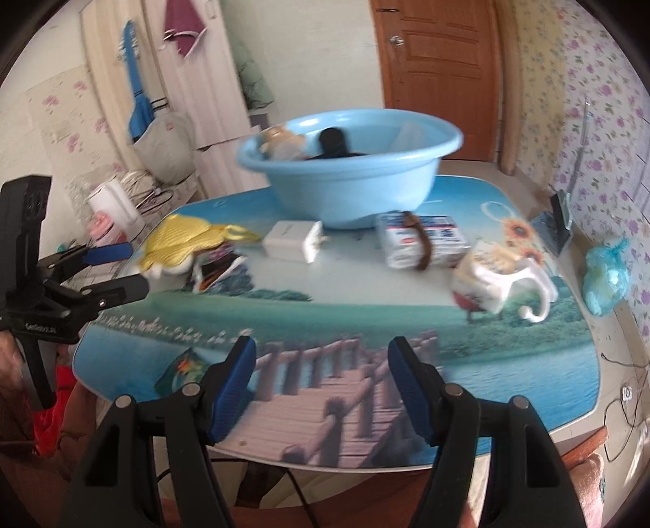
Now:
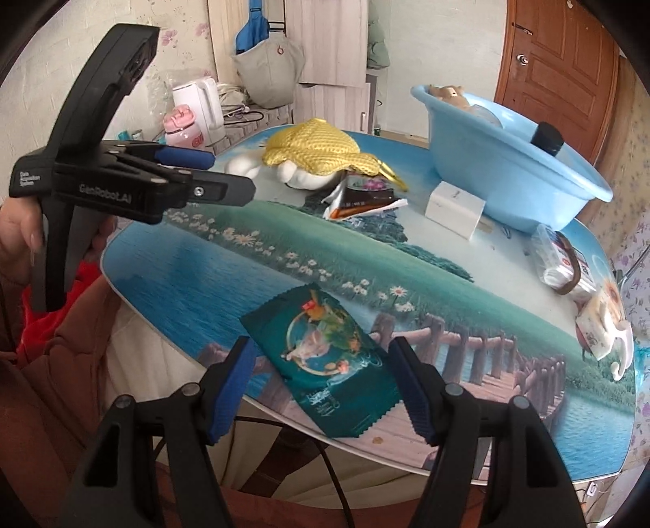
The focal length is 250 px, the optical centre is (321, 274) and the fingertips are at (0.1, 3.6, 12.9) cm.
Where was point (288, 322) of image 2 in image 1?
[173, 377]
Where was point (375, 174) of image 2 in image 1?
[218, 245]
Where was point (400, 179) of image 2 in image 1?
[251, 232]
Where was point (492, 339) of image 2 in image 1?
[330, 345]
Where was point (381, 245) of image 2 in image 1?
[232, 300]
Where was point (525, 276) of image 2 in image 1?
[376, 270]
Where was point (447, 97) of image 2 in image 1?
[270, 140]
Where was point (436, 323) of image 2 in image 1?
[274, 348]
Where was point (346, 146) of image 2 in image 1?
[190, 232]
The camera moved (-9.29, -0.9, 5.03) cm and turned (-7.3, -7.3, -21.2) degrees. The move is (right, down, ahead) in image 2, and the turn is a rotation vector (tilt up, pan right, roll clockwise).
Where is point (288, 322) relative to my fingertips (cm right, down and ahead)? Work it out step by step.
Same point in image 1: (173, 377)
Lens distortion: too large to triangulate
Estimated depth ~ 12.6 cm
Right of the camera = (x - centre x) * depth / focal length = (288 - 321) * 12.6 / 250 = -1.7 cm
Down from the camera = (y - centre y) * depth / focal length = (322 - 274) * 12.6 / 250 = 2.4 cm
From the fingertips = (right, down, depth) - fingertips = (-1.7, 2.4, 12.6) - (0.1, 3.6, 12.9) = (-1.8, -1.2, -0.3) cm
Between the fingers? maybe
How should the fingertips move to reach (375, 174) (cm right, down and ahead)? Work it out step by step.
Same point in image 1: (218, 245)
Lens distortion: too large to triangulate
Estimated depth ~ 18.4 cm
Right of the camera ~ 4.3 cm
Down from the camera ~ -7.9 cm
From the fingertips = (right, down, depth) - fingertips = (4.3, -7.9, 18.4) - (0.1, 3.6, 12.9) = (4.2, -11.5, 5.5) cm
Between the fingers? no
